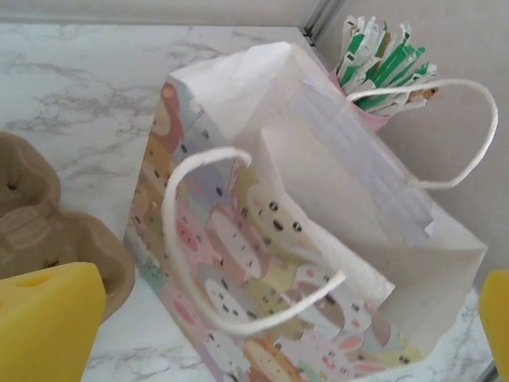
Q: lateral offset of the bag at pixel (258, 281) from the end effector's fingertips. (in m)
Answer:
left 0.023
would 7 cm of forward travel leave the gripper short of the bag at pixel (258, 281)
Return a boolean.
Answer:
true
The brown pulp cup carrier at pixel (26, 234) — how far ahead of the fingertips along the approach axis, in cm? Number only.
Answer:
18.6
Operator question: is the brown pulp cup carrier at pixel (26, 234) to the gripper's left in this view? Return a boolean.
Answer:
true
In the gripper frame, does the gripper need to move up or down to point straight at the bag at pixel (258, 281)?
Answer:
down
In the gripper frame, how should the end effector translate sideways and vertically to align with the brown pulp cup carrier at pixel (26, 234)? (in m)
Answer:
left 0.233, then down 0.141
